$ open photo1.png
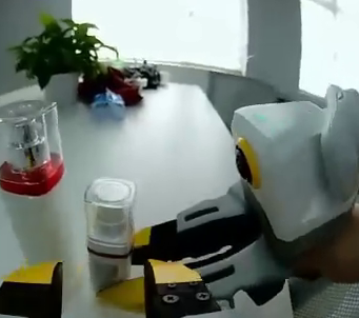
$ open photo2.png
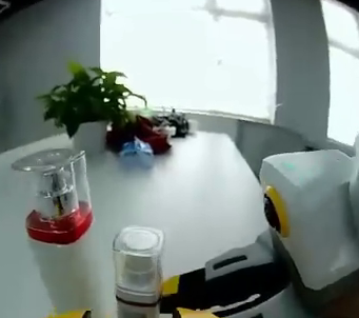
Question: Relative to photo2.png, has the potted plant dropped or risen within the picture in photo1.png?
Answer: risen

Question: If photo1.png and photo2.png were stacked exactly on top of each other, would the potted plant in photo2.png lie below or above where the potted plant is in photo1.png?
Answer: below

